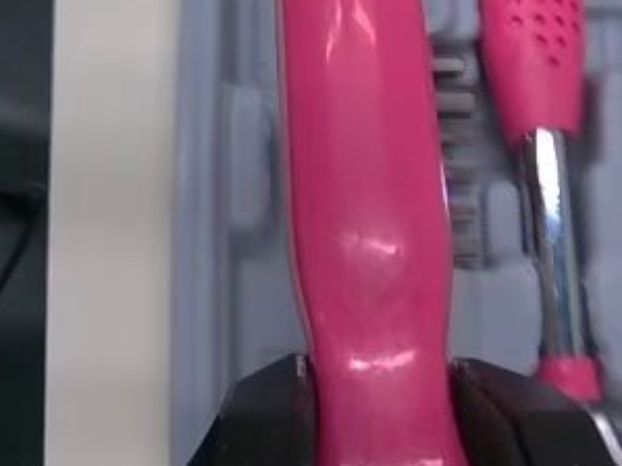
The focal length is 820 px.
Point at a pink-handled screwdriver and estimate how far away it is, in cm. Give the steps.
Pixel: (369, 209)
Endpoints: (311, 354), (445, 341)
Size in pixels = √((445 − 311)² + (354 − 341)²) = 135 px
Physical size ≈ 1.6 cm
Distance from the camera = focal length × physical size ÷ size in pixels = 820 × 1.6 ÷ 135 = 9.7 cm
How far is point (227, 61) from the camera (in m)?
0.161
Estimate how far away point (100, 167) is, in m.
0.172
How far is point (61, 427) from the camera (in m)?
0.163
